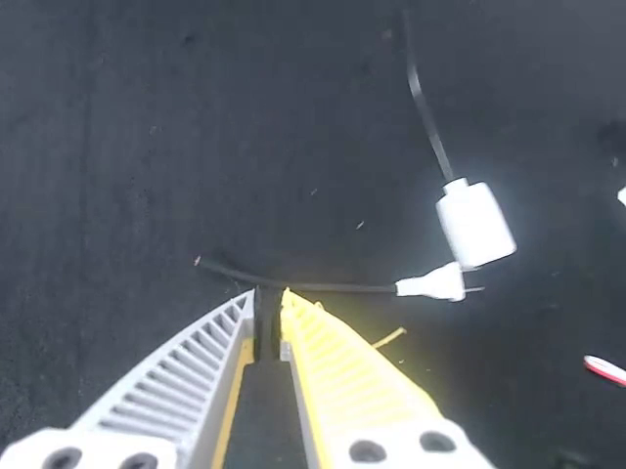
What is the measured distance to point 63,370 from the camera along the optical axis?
0.260 m

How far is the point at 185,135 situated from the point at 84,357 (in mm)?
146

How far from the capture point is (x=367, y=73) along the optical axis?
299 mm

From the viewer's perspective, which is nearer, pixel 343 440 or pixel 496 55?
pixel 343 440

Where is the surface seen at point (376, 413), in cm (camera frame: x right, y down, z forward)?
(1.4, 3.4, 8.2)

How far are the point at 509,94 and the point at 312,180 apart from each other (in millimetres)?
148

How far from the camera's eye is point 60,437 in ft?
0.231

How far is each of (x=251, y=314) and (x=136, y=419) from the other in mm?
43

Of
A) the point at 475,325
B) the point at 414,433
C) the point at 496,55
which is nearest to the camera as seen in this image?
the point at 414,433

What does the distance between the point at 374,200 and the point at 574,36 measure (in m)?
0.188

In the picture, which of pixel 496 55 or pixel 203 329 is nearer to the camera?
pixel 203 329

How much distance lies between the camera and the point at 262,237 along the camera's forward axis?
10.96 inches

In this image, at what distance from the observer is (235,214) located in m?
0.279

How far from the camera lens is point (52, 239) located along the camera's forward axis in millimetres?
270

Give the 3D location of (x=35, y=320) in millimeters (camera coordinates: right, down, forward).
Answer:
(-156, 55, 263)

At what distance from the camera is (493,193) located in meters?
0.293

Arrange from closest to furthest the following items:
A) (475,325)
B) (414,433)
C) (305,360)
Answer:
(414,433)
(305,360)
(475,325)

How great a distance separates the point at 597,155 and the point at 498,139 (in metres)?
0.069

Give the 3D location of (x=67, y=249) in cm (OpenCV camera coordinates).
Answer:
(-14.1, 1.3, 26.9)

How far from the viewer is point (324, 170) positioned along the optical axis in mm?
287

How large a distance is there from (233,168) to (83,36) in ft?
0.425

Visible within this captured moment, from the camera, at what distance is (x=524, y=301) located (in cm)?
28.4

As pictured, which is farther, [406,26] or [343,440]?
[406,26]
